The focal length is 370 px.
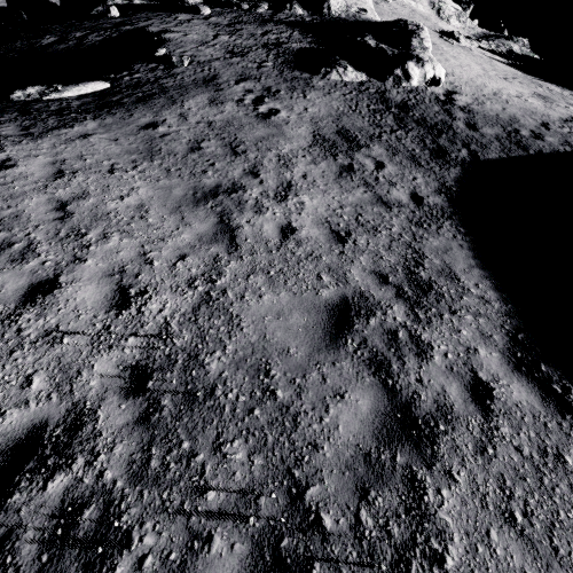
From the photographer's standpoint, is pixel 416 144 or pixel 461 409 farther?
pixel 416 144

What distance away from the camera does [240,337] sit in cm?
481

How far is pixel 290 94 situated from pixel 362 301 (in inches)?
451

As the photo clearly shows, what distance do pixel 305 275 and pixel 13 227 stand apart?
4.76 metres

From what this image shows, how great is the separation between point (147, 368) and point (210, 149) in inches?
270

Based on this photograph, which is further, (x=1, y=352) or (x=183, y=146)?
(x=183, y=146)

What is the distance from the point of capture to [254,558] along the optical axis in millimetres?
3075

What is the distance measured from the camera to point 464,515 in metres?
3.53

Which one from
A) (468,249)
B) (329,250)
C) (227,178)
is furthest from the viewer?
(227,178)

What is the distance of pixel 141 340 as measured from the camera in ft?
14.9

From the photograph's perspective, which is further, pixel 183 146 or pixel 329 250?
pixel 183 146

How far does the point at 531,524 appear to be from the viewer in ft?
11.8

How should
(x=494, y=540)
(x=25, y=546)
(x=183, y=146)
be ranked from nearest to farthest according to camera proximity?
(x=25, y=546)
(x=494, y=540)
(x=183, y=146)

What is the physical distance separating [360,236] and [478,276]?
7.40 feet

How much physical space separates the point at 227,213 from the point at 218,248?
117 centimetres

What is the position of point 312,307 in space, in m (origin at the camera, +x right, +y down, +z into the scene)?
(0.38, 0.31, 5.45)

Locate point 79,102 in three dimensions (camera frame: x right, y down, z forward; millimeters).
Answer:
(-6480, -5767, 11045)

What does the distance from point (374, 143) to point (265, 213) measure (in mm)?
6276

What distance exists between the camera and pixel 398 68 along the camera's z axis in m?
17.2

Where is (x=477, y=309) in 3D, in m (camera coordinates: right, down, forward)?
(3.07, 0.37, 6.05)

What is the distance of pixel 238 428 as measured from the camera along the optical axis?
3888 mm

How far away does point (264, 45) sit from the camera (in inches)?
757

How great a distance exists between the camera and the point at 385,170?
10.3 meters
